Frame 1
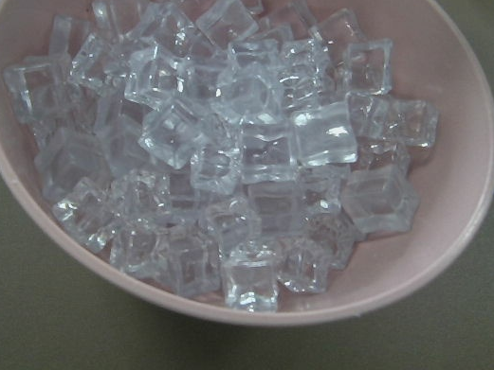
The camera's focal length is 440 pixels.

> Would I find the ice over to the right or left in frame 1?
Right
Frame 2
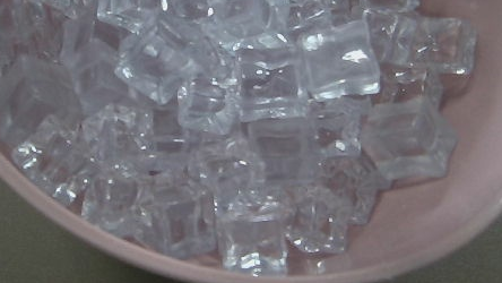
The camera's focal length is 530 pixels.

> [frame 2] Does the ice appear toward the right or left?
Right
